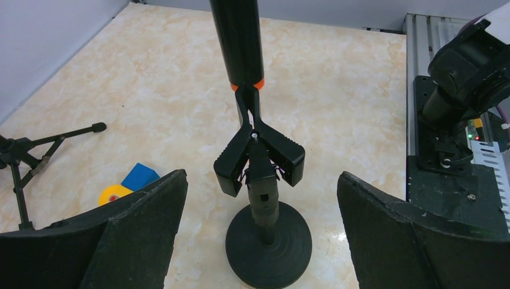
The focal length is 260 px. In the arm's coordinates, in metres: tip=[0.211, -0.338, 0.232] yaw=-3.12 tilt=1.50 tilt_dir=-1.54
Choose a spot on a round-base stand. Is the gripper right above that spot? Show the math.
Round-base stand: at (270, 266)
Where the gripper would land: (259, 178)
Error right in the image ≈ -0.005 m (measured in the arm's xy plane; from this camera angle, the point appears right of the landing spot)
Error up in the image ≈ -0.008 m
Image right, in the arm's axes = (cos(yaw), sin(yaw)) = (cos(-3.12), sin(-3.12)) = (-1.000, -0.022)
Image up, in the arm's axes = (-sin(yaw), cos(yaw)) = (0.022, -1.000)
Move = error right × image right + error up × image up = -0.005 × (-1.000, -0.022) + (-0.008) × (0.022, -1.000) = (0.005, 0.008) m
Goal = tip + move = (0.211, -0.338) + (0.005, 0.008) = (0.216, -0.330) m
Distance to move = √(0.005² + 0.008²) = 0.009 m
Lined up (within 0.02 m)? 0.009 < 0.02, so yes
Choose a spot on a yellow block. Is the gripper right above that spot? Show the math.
Yellow block: at (115, 191)
Where the gripper would land: (259, 178)
Error right in the image ≈ -0.213 m
Error up in the image ≈ 0.085 m (measured in the arm's xy plane; from this camera angle, the point appears below the landing spot)
Image right, in the arm's axes = (cos(yaw), sin(yaw)) = (cos(-3.12), sin(-3.12)) = (-1.000, -0.022)
Image up, in the arm's axes = (-sin(yaw), cos(yaw)) = (0.022, -1.000)
Move = error right × image right + error up × image up = -0.213 × (-1.000, -0.022) + 0.085 × (0.022, -1.000) = (0.215, -0.080) m
Goal = tip + move = (0.211, -0.338) + (0.215, -0.080) = (0.426, -0.418) m
Distance to move = √(0.215² + (-0.080)²) = 0.229 m
Lined up (within 0.02 m)? 0.229 ≥ 0.02, so no
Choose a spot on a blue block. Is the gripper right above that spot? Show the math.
Blue block: at (142, 176)
Where the gripper would land: (259, 178)
Error right in the image ≈ -0.181 m
Error up in the image ≈ 0.106 m
Image right, in the arm's axes = (cos(yaw), sin(yaw)) = (cos(-3.12), sin(-3.12)) = (-1.000, -0.022)
Image up, in the arm's axes = (-sin(yaw), cos(yaw)) = (0.022, -1.000)
Move = error right × image right + error up × image up = -0.181 × (-1.000, -0.022) + 0.106 × (0.022, -1.000) = (0.183, -0.102) m
Goal = tip + move = (0.211, -0.338) + (0.183, -0.102) = (0.394, -0.440) m
Distance to move = √(0.183² + (-0.102)²) = 0.210 m
Lined up (within 0.02 m)? 0.210 ≥ 0.02, so no
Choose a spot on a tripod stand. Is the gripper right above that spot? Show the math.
Tripod stand: at (15, 147)
Where the gripper would land: (259, 178)
Error right in the image ≈ -0.358 m
Error up in the image ≈ 0.137 m
Image right, in the arm's axes = (cos(yaw), sin(yaw)) = (cos(-3.12), sin(-3.12)) = (-1.000, -0.022)
Image up, in the arm's axes = (-sin(yaw), cos(yaw)) = (0.022, -1.000)
Move = error right × image right + error up × image up = -0.358 × (-1.000, -0.022) + 0.137 × (0.022, -1.000) = (0.361, -0.129) m
Goal = tip + move = (0.211, -0.338) + (0.361, -0.129) = (0.572, -0.467) m
Distance to move = √(0.361² + (-0.129)²) = 0.383 m
Lined up (within 0.02 m)? 0.383 ≥ 0.02, so no
